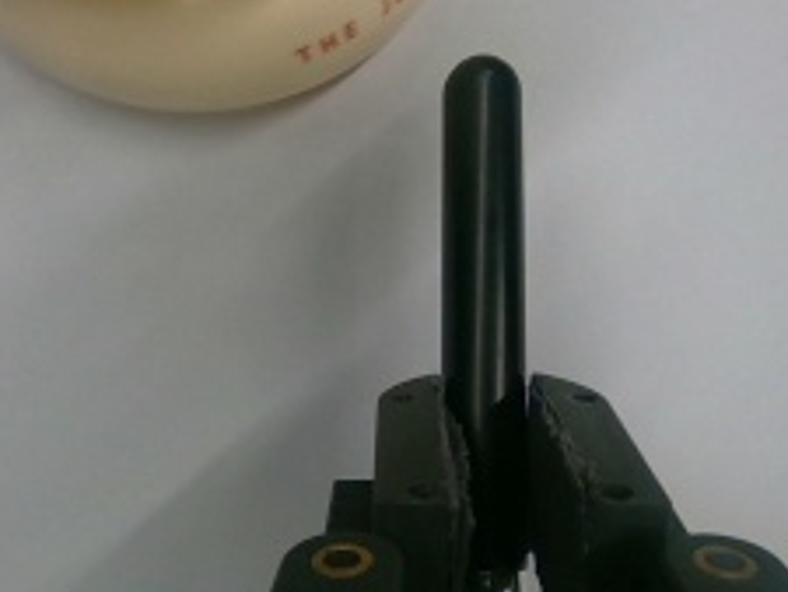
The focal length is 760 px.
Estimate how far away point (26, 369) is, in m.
0.139
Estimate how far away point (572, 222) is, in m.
0.148
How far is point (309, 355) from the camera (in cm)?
14.2
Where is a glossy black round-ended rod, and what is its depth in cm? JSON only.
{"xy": [485, 120], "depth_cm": 9.1}
